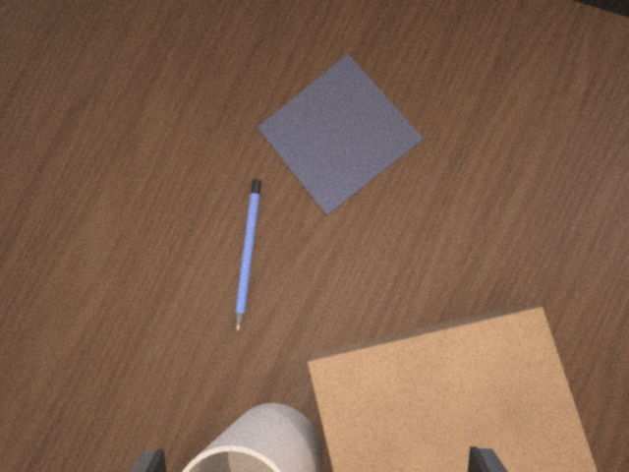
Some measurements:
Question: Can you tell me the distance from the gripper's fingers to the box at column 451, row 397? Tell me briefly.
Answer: Distance is 20.3 cm.

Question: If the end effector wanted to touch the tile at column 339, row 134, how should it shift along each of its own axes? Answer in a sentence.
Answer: Move the gripper 2.2 cm to the right, 8.7 cm up and 28.9 cm forward.

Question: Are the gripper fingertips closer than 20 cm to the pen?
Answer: Nope

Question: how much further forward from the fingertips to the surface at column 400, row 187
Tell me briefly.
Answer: Looks like 26.4 cm.

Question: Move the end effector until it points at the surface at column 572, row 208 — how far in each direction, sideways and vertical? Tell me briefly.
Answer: Just 21.0 cm to the right and 2.8 cm up.

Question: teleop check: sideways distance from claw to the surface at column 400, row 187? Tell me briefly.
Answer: My estimate is 7.5 cm to the right.

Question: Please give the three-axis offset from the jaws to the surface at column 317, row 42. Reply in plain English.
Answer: 0.3 cm to the right, 17.0 cm up and 32.8 cm forward in the hand's frame.

